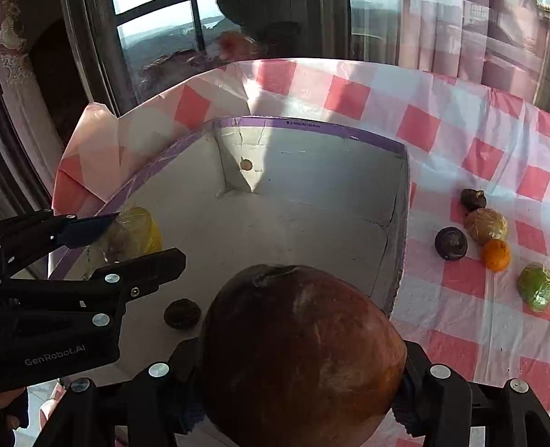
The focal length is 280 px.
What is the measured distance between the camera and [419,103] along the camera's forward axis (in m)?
0.334

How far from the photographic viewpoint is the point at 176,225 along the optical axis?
13.47 inches

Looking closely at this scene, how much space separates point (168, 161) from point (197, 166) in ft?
0.163

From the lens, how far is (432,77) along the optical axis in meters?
0.303

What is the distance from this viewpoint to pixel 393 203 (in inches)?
11.83

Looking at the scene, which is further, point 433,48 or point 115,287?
point 433,48

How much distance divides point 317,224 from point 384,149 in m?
0.127

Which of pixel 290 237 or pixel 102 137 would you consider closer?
pixel 102 137

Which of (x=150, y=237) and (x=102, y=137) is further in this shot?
(x=102, y=137)

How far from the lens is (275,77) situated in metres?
0.396

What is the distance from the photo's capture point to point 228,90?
0.393m

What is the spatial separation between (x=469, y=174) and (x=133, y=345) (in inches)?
19.98

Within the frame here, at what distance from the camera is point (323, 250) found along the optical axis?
1.053 feet

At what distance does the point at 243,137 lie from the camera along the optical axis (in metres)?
0.352

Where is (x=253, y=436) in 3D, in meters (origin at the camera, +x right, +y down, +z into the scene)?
(-0.008, 0.060, 0.063)

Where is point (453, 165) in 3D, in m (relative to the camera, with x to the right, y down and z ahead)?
(0.265, -0.093, 0.360)

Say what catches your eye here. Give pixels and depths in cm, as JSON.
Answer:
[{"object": "apple", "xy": [137, 232], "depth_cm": 15.8}, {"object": "brown wrapped fruit", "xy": [485, 226], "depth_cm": 28.5}, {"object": "small dark fruit", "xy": [182, 313], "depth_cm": 25.8}, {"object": "green wrapped fruit", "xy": [537, 287], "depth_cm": 21.1}, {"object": "pink checked tablecloth", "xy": [527, 354], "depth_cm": 18.4}, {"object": "large reddish-brown fruit", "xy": [302, 362], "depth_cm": 6.5}]

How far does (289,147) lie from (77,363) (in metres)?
0.310
